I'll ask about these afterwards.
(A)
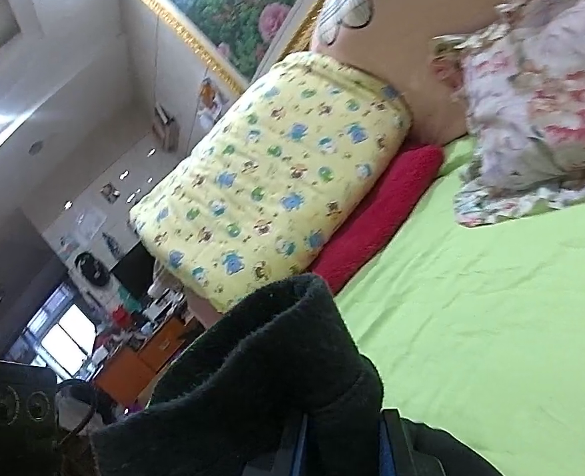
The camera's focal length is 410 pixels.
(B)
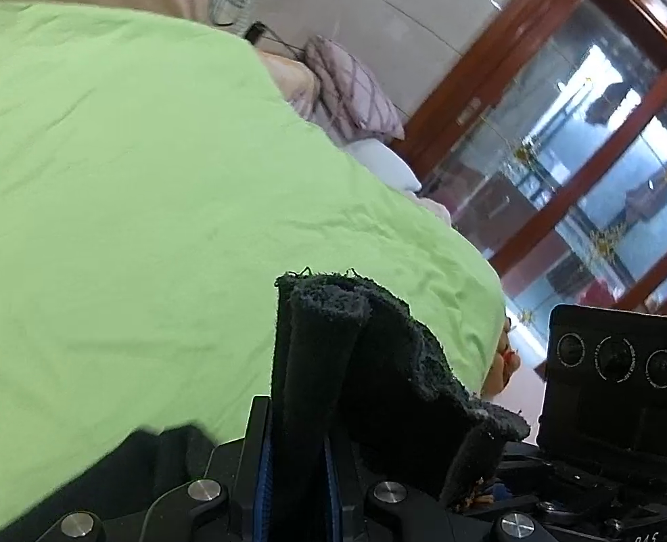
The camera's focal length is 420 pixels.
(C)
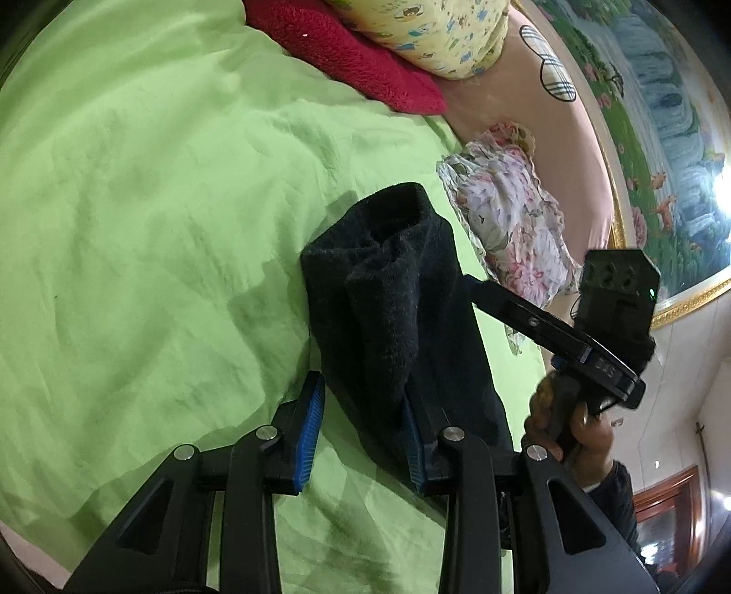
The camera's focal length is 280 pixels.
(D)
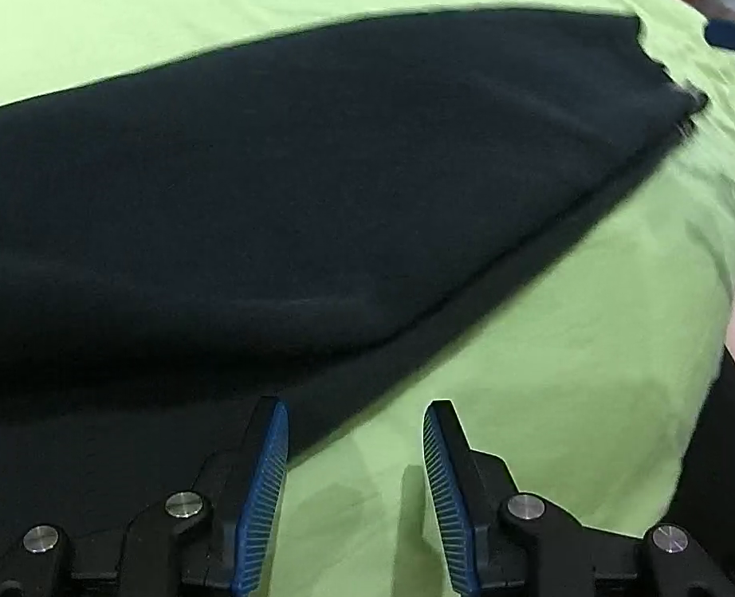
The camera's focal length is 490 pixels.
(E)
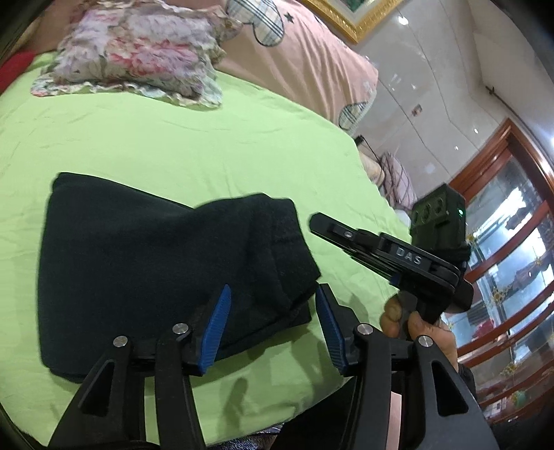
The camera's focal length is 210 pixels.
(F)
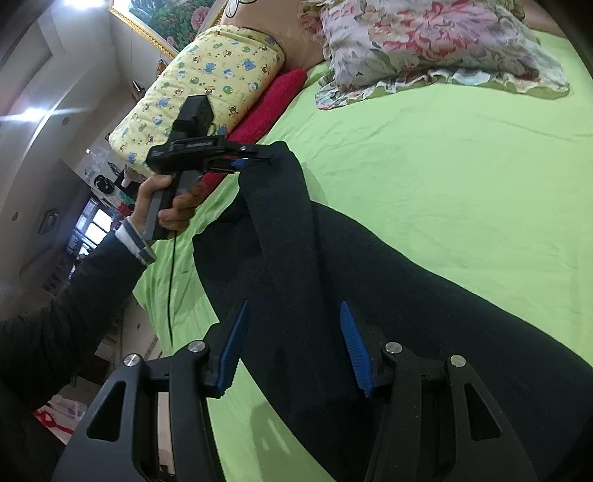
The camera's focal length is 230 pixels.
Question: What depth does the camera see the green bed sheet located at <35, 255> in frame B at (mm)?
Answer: 223

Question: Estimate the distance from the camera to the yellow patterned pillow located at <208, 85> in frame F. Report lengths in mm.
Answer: 438

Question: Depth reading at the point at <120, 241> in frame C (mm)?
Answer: 56

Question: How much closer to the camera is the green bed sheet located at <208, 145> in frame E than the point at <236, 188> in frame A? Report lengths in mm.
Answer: 370

